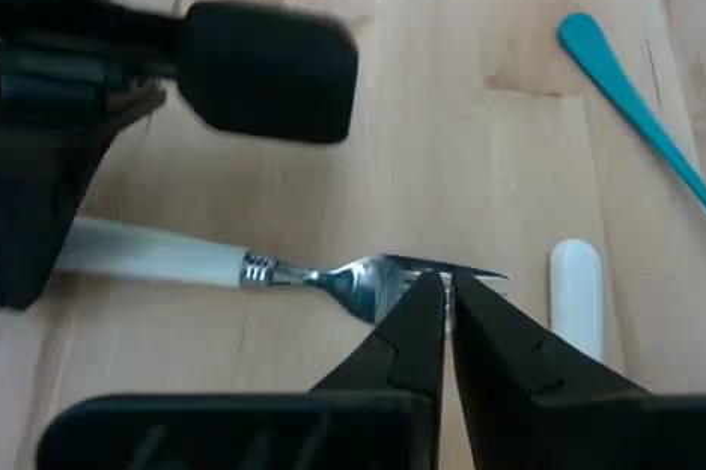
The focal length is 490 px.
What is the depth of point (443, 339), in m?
0.072
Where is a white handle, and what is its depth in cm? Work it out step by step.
Pixel: (116, 249)
Edge pixels: (148, 279), (154, 229)
Apparent size = √((154 - 148)² + (279 - 229)²) = 50 px
Physical size ≈ 1.8 cm
Depth = focal length × physical size / apparent size = 490 × 1.8 / 50 = 17.6 cm
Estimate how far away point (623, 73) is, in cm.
21.3
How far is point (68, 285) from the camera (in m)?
0.160
